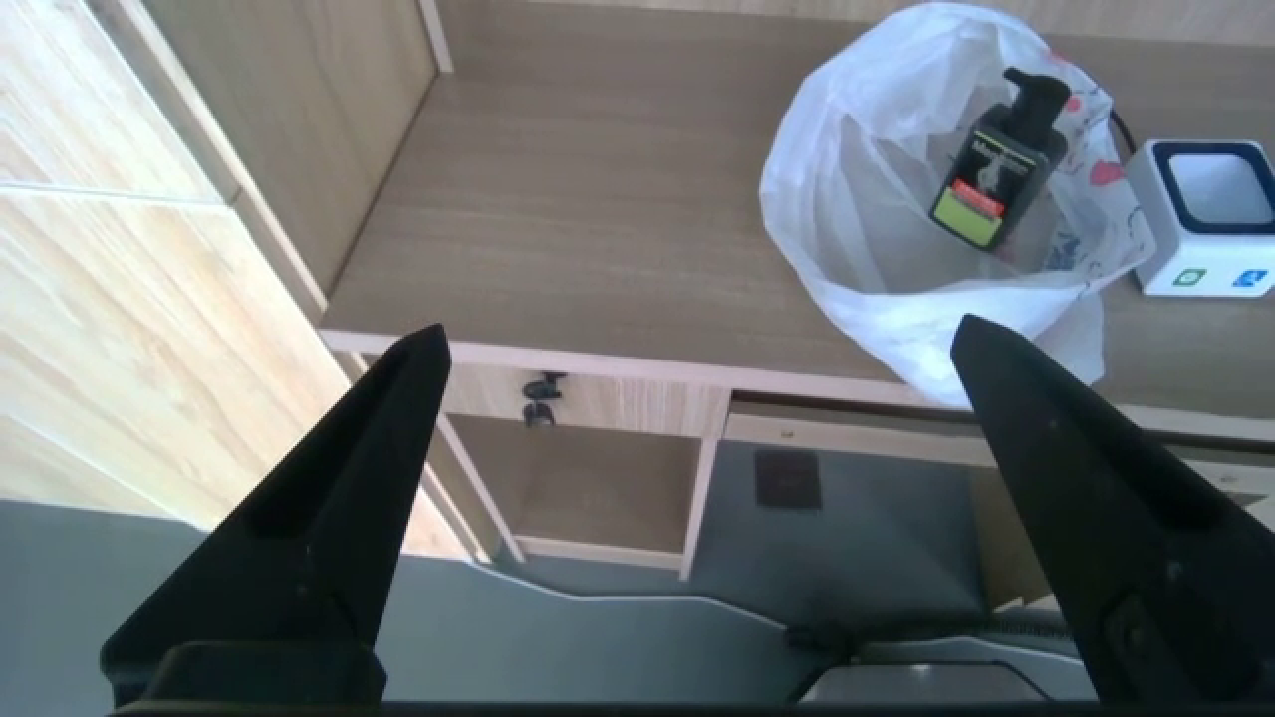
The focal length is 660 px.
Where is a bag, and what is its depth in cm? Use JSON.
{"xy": [877, 299], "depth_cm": 40.1}
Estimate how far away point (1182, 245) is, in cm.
45.9
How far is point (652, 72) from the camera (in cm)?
64.1
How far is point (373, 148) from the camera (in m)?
0.531
